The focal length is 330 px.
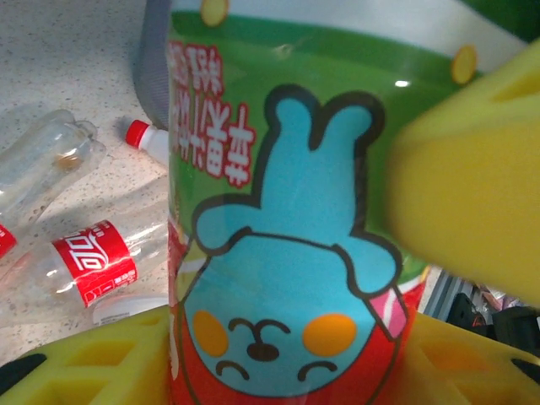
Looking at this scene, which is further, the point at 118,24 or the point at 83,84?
the point at 118,24

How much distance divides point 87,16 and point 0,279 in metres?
0.339

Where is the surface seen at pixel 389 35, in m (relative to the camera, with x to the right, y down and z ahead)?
(0.016, -0.022, 0.043)

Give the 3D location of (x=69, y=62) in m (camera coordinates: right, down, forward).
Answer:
(-0.234, -0.163, 0.379)

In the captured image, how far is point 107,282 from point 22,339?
0.084 m

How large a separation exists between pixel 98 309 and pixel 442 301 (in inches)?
20.77

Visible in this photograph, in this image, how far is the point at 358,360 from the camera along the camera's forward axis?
58 millimetres

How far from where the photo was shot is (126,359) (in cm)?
6.2

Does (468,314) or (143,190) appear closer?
(143,190)

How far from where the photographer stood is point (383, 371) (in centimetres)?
6.0

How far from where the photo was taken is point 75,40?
15.51 inches

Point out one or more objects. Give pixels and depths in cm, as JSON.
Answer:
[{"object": "green-labelled bottle", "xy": [279, 212], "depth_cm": 5.1}]

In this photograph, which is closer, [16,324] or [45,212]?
[16,324]

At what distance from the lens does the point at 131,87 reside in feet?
1.336

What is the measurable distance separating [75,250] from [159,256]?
0.076 metres

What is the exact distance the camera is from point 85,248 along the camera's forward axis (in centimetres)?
25.6

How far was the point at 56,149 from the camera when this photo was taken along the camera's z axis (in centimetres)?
32.4

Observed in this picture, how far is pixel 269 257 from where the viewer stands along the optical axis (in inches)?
2.09
